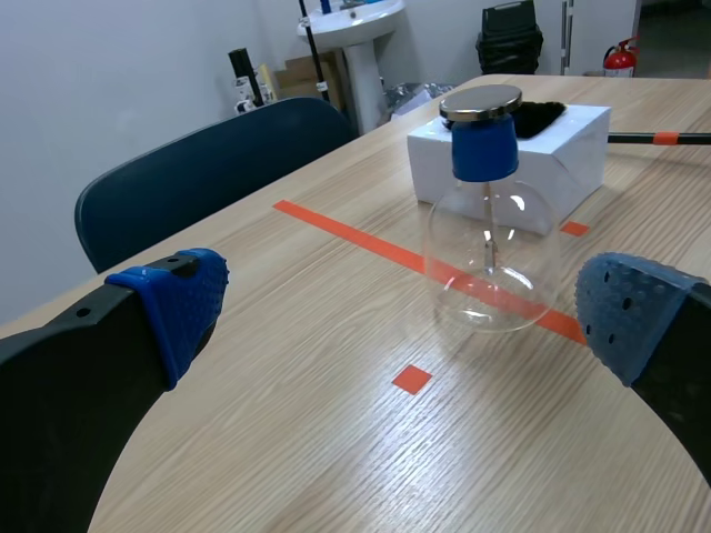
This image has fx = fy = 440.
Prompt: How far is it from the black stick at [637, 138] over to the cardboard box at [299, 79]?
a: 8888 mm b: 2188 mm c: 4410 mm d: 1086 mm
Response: b

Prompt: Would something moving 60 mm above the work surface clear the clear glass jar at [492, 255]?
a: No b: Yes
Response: a

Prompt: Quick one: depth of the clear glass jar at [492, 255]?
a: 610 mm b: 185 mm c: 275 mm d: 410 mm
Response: c

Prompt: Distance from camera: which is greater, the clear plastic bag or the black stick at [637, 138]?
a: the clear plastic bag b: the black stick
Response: a

